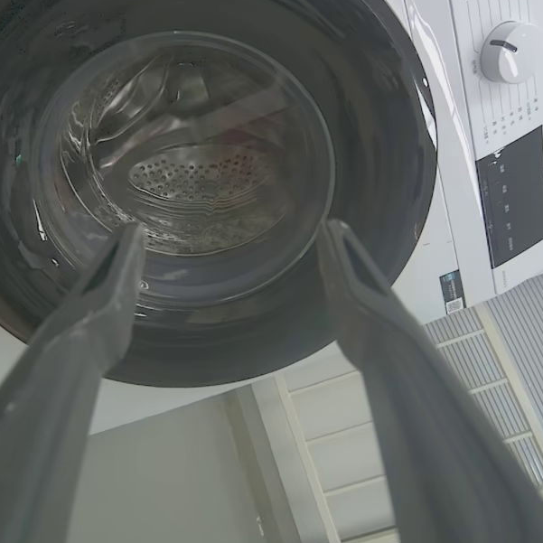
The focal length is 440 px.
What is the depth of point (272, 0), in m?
0.360
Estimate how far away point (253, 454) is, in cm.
180.4
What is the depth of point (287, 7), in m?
0.362
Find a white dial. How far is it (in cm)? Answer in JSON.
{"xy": [509, 57], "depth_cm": 41.1}
